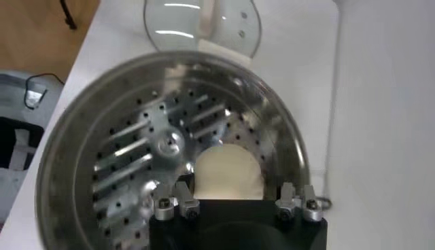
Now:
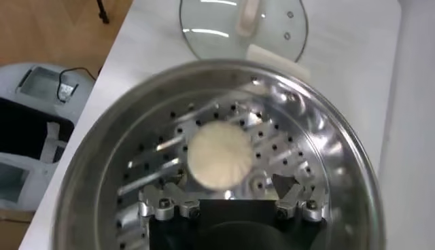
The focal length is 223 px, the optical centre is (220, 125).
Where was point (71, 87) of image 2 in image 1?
[39, 94]
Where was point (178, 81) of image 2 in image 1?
[139, 70]
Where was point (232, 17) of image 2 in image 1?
[193, 18]
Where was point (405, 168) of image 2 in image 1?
[346, 142]
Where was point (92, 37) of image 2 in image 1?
[59, 42]
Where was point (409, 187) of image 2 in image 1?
[348, 157]
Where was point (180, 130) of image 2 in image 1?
[146, 115]
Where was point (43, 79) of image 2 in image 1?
[8, 87]
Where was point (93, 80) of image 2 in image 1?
[62, 84]
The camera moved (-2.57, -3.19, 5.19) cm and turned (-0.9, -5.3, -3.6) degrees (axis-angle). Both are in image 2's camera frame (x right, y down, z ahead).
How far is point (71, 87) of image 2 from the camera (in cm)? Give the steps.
Same point in image 1: (39, 94)
Lens distortion: small
Corrected for the turn = (39, 94) rotated by (0.9, 5.3, 3.6) degrees = (73, 83)
Disparity in y = 83 - 87 = -4 px, too small to triangulate
Depth by eye ~ 92.4 cm
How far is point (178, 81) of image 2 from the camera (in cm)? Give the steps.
Same point in image 1: (139, 70)
Lens distortion: small
Corrected for the turn = (139, 70) rotated by (0.9, 5.3, 3.6) degrees = (165, 64)
Disparity in y = 64 - 81 = -17 px
Pixels from centre = 64 - 125 = -61 px
Depth = (focal length * move down - pixels from centre * move ahead) / disparity = (223 * (-3.19) - (-61) * 5.19) / (-17) = (-711.37 - (-316.59)) / (-17) = -394.78 / (-17) = 23.2 cm
